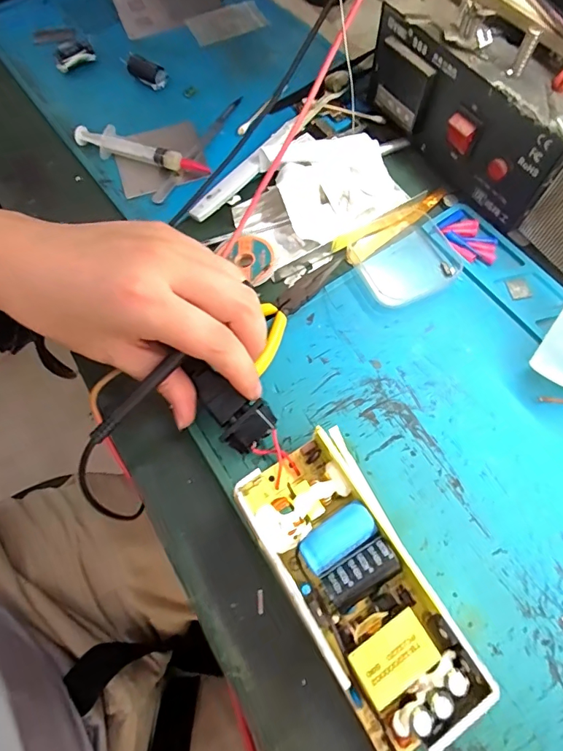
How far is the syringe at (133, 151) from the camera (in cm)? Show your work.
Opposite edges: (74, 132), (210, 173)
Actual size: about 11.0 cm
Size in the image = sqrt((210 - 74)^2 + (173 - 132)^2) = 142 px
Focal length: about 450 px
Distance from the camera = focal length * actual size / size in the image = 450 * 11.0 / 142 = 34.9 cm
